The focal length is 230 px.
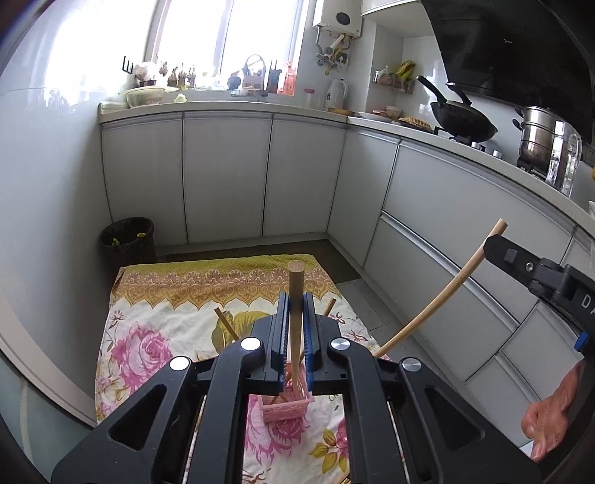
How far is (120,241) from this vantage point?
0.80 meters

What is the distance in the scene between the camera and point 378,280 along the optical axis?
100.7 centimetres

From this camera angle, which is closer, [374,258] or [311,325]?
[311,325]

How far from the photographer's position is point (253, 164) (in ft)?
3.31

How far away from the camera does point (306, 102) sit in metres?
1.38

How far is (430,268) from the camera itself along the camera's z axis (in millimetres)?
725

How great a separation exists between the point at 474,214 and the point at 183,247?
4.115 ft

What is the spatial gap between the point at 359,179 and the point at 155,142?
95.3 centimetres

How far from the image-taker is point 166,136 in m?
0.78

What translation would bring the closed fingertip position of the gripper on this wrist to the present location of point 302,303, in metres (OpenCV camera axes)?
(0.003, -0.004, -0.013)

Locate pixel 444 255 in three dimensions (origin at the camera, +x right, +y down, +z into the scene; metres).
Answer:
(0.499, 0.041, 0.668)

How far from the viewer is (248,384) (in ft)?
0.23

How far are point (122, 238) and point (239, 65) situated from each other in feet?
4.34

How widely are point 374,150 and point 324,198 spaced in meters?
0.43

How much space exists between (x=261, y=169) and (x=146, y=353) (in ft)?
2.96

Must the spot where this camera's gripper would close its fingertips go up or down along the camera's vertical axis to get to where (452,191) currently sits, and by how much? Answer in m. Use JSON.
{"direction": "up", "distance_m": 0.204}

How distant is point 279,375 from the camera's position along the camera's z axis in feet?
0.23

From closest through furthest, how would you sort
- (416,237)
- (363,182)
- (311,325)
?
(311,325) < (416,237) < (363,182)

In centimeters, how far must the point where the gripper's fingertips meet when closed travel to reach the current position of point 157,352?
41.1

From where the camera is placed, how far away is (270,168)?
3.452ft

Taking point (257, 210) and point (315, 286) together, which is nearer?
point (315, 286)

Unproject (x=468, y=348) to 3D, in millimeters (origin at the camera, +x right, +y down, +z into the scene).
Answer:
(579, 353, 555)

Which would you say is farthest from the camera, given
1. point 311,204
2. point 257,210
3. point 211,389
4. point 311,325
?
point 311,204

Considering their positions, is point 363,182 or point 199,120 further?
point 363,182

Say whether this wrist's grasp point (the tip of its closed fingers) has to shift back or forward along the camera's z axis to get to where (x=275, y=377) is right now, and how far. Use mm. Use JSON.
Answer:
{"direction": "back", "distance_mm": 61}

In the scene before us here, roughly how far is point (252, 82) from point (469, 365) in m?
1.83

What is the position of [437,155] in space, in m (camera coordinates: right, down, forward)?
(0.477, -0.301, 0.635)
